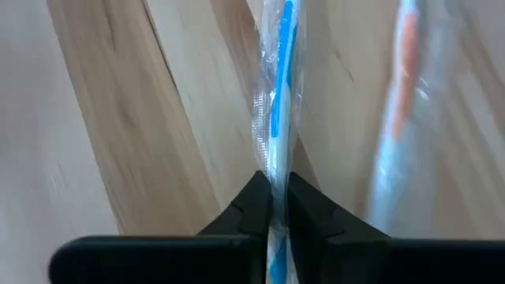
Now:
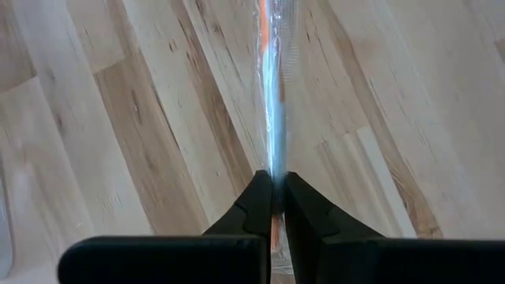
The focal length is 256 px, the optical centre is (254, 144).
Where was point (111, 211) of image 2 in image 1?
[46, 196]
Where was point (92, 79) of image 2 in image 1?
out of view
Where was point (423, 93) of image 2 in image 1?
out of view
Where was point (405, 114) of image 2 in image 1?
out of view
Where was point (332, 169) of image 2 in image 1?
[419, 133]
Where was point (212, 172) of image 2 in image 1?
[232, 132]
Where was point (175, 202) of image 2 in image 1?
[165, 181]
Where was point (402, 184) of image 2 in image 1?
out of view
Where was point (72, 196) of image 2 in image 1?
out of view
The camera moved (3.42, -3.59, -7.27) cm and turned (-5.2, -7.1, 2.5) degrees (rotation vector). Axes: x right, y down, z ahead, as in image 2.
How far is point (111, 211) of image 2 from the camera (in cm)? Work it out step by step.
Match in image 1: (46, 196)
Lens distortion: small
With the camera's turn undone = (46, 196) rotated by (5.2, 7.1, -2.5) degrees = (98, 176)
Parallax in y = 176 − 211 = -35 px
Pixels from centre = 176 − 144 = 32 px
Depth = (focal length × move down − pixels from centre × move ahead) ÷ parallax = (256 × (-3.59) − 32 × (-7.27)) ÷ (-35) = (-919.04 − (-232.64)) ÷ (-35) = -686.4 ÷ (-35) = 19.6 cm
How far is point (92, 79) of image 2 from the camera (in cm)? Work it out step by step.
Match in image 1: out of view, so can't triangulate
Depth by eye ≈ 19.8 cm
